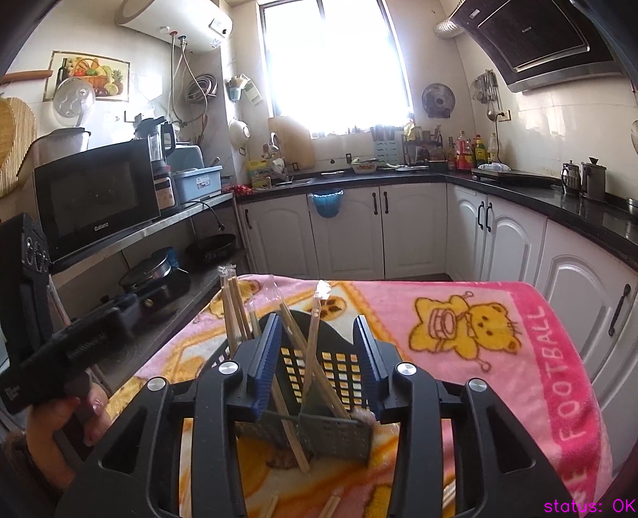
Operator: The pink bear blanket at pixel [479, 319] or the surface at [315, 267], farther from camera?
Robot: the surface at [315, 267]
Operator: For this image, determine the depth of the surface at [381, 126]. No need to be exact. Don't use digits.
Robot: five feet
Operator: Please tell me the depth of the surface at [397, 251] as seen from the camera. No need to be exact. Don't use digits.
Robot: five feet
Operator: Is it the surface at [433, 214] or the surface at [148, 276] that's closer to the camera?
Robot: the surface at [148, 276]
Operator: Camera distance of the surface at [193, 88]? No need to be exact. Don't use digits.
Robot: four feet
